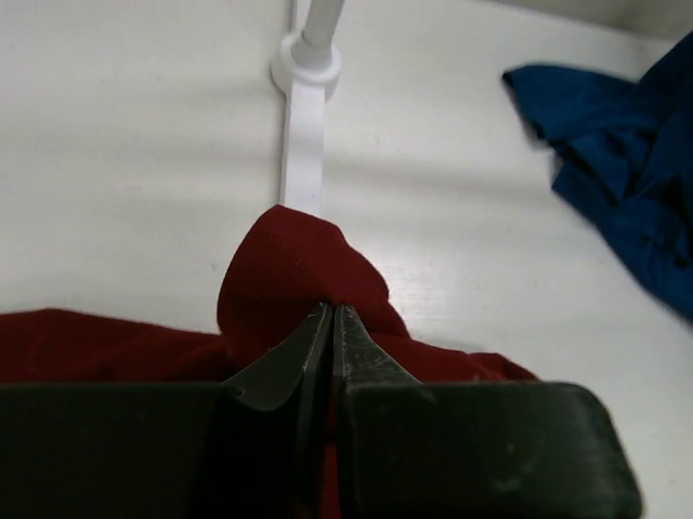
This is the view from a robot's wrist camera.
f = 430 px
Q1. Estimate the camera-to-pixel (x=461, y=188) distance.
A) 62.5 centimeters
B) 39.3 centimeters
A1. B

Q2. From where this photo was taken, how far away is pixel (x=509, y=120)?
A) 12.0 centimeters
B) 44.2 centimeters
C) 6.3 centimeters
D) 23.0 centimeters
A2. B

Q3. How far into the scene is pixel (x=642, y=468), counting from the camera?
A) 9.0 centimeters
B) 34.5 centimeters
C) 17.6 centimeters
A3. B

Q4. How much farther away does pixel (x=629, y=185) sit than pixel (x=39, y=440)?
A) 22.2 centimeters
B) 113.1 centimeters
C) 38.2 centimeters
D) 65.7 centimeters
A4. C

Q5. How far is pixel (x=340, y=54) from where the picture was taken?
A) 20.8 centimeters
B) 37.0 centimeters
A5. B

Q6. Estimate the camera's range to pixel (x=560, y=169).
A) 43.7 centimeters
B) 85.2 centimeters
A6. A

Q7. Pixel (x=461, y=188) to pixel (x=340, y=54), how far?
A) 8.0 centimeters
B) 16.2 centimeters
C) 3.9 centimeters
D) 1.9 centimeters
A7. B

